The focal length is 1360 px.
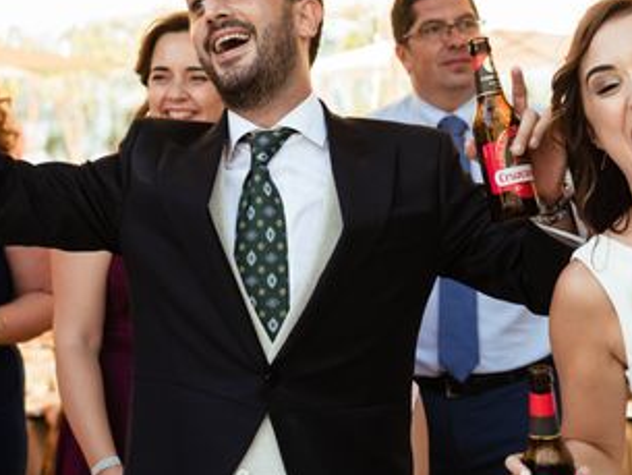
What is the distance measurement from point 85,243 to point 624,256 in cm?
92

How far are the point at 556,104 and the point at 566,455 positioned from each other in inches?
26.1

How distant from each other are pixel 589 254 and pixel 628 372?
20 cm

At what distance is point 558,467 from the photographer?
1.97 meters

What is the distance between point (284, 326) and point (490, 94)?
79 centimetres

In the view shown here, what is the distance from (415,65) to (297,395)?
5.68ft

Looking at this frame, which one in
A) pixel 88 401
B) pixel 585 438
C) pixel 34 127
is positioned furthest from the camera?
pixel 34 127

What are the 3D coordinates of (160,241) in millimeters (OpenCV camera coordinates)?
(-255, 6, 2270)

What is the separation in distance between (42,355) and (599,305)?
4.37 m

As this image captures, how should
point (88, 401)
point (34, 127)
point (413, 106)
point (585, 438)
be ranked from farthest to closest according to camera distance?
1. point (34, 127)
2. point (413, 106)
3. point (88, 401)
4. point (585, 438)

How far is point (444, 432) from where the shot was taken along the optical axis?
10.9 ft

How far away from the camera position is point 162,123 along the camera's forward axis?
2.48 meters

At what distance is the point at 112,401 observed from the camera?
3087 mm

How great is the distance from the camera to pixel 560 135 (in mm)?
2359

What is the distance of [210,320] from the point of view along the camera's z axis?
220cm

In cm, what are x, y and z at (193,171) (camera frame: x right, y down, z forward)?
(-20, -11, 228)

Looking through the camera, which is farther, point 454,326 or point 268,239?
point 454,326

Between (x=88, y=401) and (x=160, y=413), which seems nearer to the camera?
(x=160, y=413)

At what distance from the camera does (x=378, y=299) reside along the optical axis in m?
2.24

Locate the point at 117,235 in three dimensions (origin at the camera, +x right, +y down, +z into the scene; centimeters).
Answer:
(-34, 0, 240)

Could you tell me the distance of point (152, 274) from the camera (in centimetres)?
227

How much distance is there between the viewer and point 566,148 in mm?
2369

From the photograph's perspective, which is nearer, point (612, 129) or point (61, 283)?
point (612, 129)
